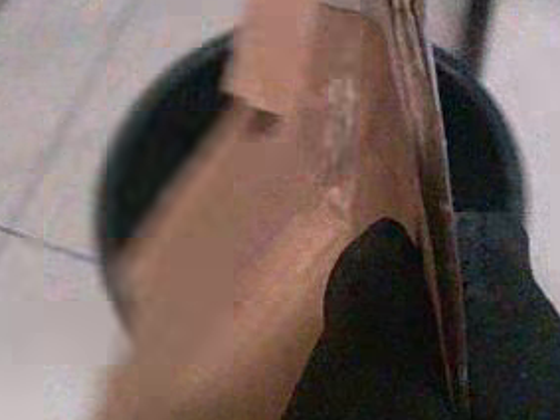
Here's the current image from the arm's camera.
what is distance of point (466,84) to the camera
It's 47.7 centimetres away.
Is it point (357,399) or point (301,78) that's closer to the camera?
Point (357,399), by the look of it.
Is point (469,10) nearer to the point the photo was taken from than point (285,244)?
Nope.
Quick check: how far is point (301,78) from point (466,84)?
Roughly 35.3 centimetres in a straight line.
